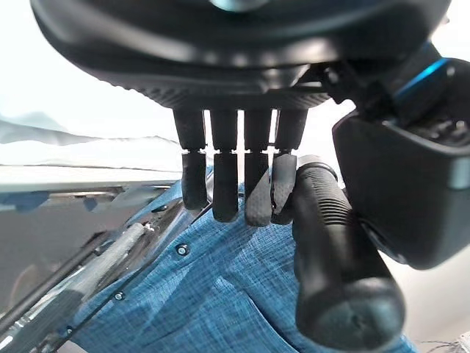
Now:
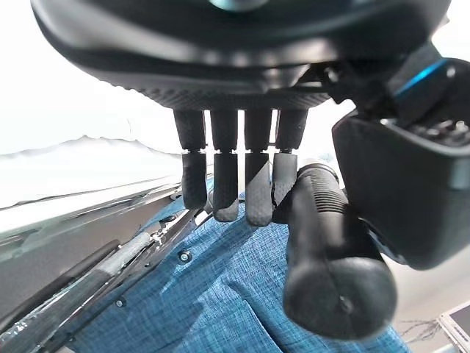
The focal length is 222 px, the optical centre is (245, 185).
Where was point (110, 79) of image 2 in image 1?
on the gripper
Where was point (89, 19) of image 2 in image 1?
on the gripper
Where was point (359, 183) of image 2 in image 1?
on the gripper
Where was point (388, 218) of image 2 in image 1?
on the gripper
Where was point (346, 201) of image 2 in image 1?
on the gripper
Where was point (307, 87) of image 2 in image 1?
on the gripper
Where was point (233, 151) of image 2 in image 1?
moved
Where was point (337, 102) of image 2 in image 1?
on the gripper
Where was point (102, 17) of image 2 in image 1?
on the gripper
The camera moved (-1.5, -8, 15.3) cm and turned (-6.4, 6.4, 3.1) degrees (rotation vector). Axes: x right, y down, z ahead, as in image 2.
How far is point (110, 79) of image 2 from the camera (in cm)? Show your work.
Match in image 1: it moves with the camera, so can't triangulate
Depth ≈ 6.2 cm
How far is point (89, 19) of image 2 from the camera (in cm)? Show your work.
Match in image 1: it moves with the camera, so can't triangulate
Depth ≈ 4.7 cm
